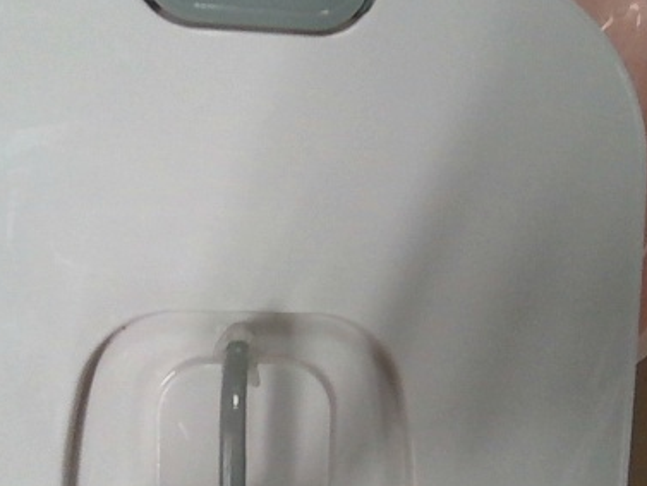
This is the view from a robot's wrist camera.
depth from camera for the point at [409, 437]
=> The camera is separated from the point at [409, 437] by 187 millimeters.
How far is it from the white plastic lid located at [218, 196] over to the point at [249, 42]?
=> The white plastic lid located at [218, 196] and the point at [249, 42] are 40 millimeters apart.
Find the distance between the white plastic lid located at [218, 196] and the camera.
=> The photo places the white plastic lid located at [218, 196] at a depth of 176 millimeters.
